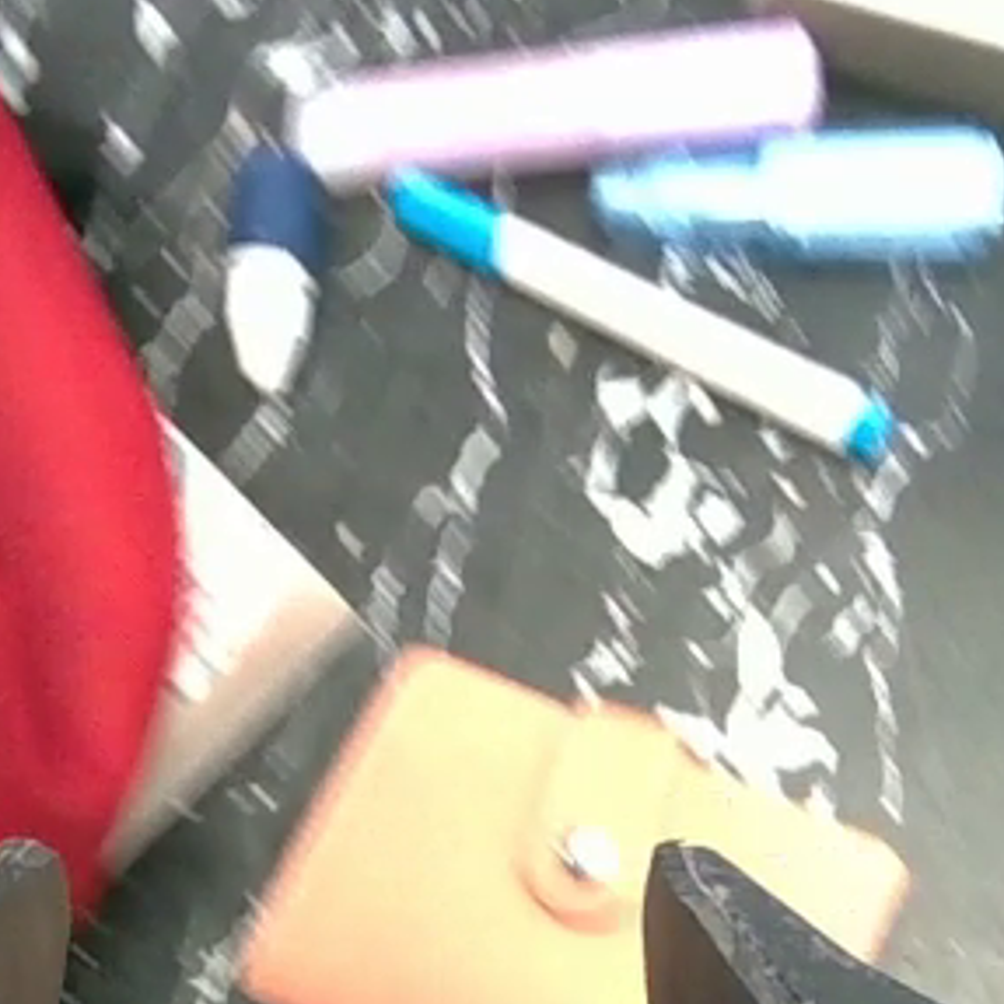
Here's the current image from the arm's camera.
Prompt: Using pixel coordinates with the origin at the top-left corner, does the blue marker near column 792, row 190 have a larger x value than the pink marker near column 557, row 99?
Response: yes

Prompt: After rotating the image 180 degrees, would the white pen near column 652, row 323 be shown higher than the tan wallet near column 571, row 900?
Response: no

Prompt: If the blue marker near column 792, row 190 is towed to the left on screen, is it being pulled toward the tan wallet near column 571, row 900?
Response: yes

